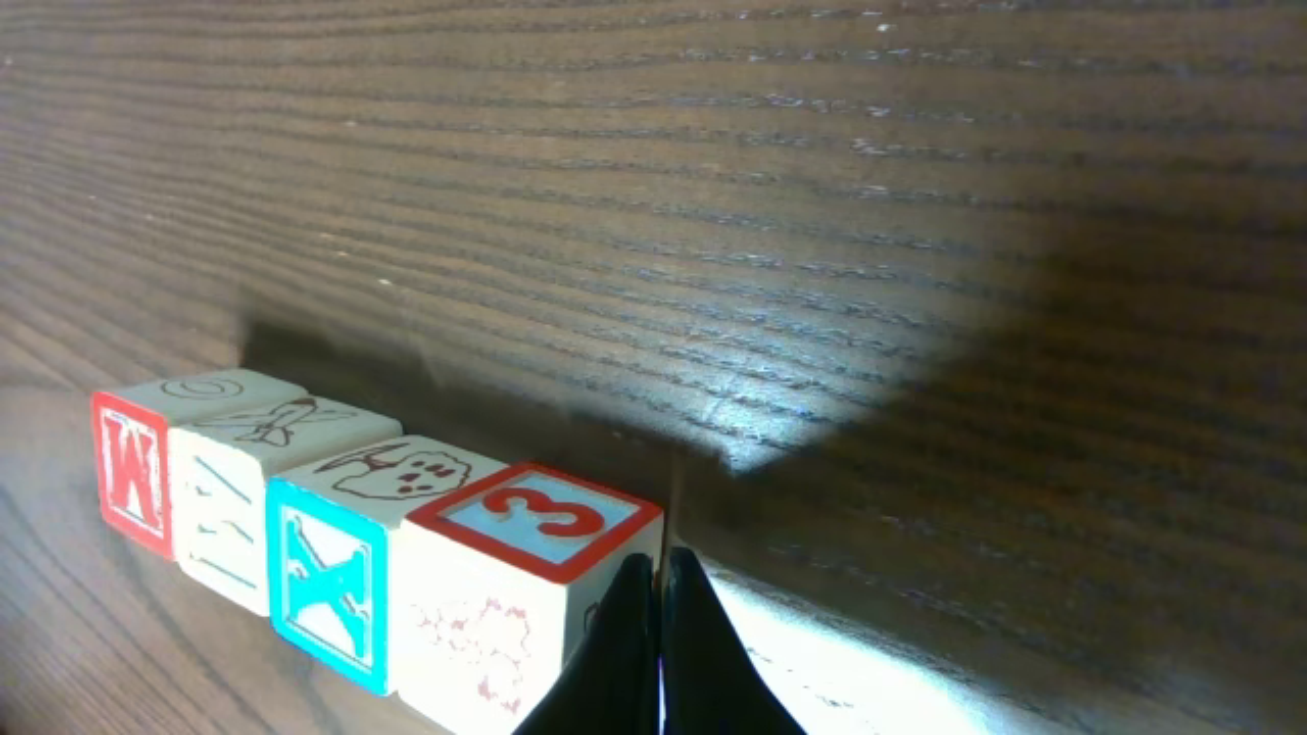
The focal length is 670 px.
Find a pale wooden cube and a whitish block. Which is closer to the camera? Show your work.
Pale wooden cube: pixel (511, 550), depth ≈ 8.8 cm
Whitish block: pixel (237, 448), depth ≈ 11.2 cm
Depths: 8.8 < 11.2
Closer to the camera: pale wooden cube
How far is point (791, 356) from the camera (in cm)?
9.3
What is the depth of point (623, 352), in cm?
10.7
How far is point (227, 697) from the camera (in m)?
0.190
